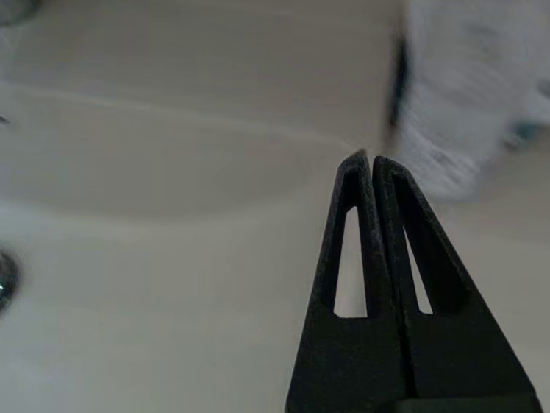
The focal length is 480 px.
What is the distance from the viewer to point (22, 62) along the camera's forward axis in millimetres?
396

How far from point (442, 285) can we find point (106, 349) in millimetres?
328

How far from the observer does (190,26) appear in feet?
1.25

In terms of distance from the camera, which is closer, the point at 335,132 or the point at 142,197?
the point at 335,132

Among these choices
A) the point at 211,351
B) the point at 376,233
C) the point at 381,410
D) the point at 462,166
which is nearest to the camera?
the point at 381,410

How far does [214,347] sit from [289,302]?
62 millimetres

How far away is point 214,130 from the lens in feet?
1.12

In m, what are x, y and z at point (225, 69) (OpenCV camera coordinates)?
(-0.036, -0.102, 0.357)

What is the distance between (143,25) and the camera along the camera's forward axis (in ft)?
1.27

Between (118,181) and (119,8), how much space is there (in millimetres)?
141

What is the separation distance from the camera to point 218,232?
379mm

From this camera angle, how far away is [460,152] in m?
0.27

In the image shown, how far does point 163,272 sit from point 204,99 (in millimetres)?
139

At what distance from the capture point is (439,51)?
234 mm

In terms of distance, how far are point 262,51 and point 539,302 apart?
10.64 inches

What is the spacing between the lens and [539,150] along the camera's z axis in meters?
0.35

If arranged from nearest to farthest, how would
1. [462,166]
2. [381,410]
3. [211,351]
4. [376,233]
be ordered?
[381,410] < [376,233] < [462,166] < [211,351]

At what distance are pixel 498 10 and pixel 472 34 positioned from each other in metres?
0.02

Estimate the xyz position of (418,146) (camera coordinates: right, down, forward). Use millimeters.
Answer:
(88, -36, 281)

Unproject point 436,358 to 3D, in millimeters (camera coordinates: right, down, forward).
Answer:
(25, 24, 71)

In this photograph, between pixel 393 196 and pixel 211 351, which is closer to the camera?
pixel 393 196

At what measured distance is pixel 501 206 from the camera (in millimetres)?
337
